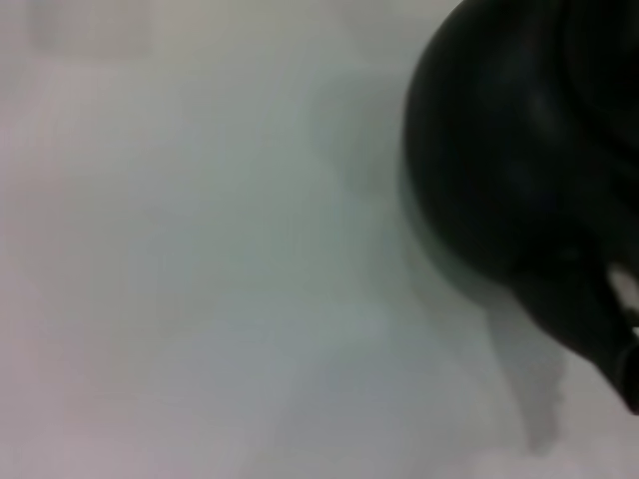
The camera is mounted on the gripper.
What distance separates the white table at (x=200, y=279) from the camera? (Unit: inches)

8.5

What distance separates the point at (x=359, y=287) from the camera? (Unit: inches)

9.1

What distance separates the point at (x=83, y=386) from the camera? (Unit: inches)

7.7

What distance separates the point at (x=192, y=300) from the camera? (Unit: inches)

8.4

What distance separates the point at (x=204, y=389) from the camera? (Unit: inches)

8.1

